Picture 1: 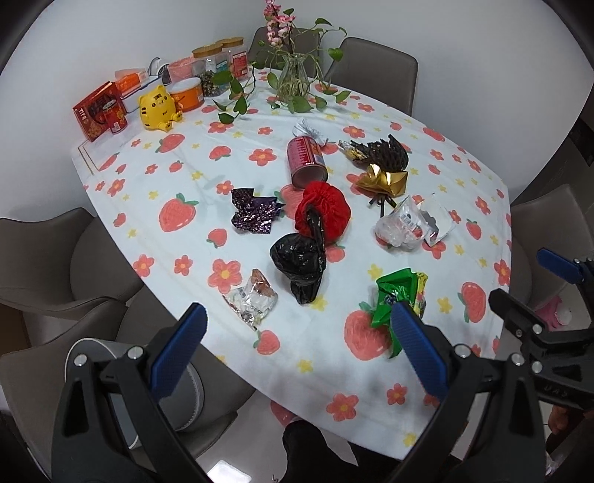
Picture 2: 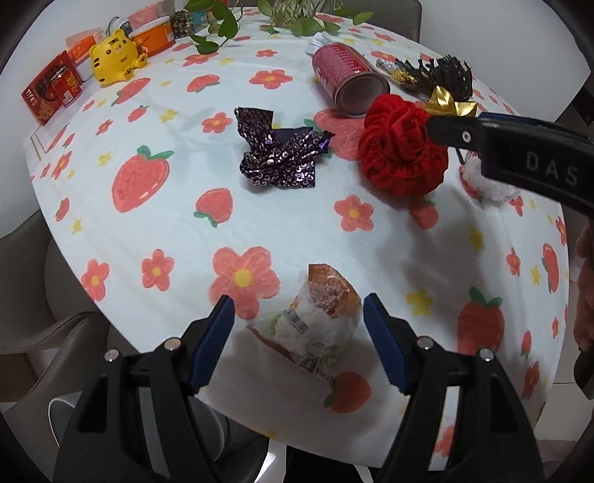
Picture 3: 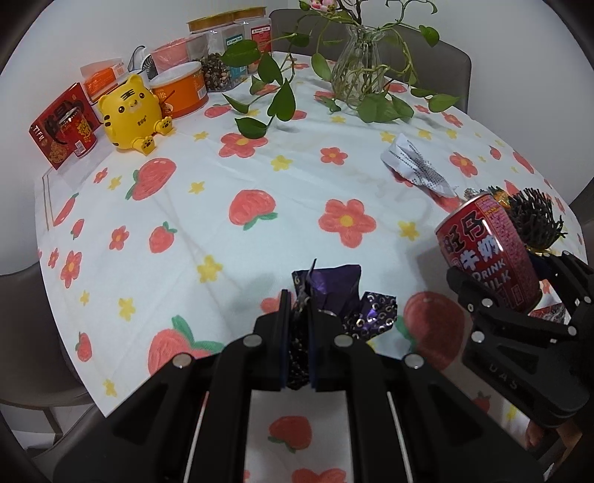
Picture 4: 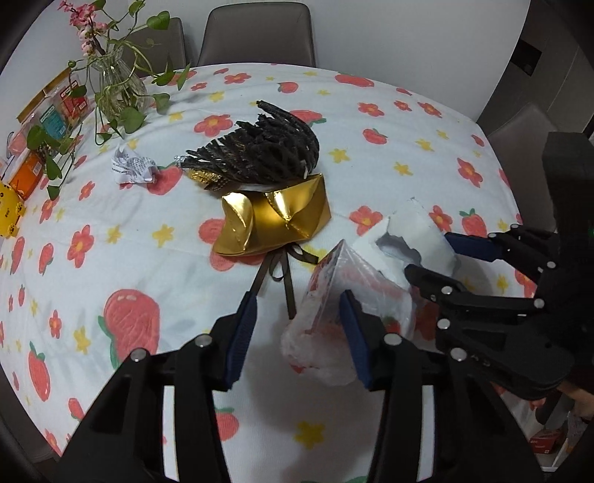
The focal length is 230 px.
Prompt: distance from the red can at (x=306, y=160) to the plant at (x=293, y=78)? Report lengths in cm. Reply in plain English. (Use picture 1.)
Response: It comes to 33.6 centimeters.

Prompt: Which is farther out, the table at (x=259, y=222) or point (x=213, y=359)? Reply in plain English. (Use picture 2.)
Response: Probably the table at (x=259, y=222).

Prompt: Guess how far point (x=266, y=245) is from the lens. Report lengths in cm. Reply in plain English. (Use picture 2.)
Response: About 17.3 centimeters from the camera.

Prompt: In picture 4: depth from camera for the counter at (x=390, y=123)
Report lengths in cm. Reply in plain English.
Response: Depth: 29.3 centimeters.

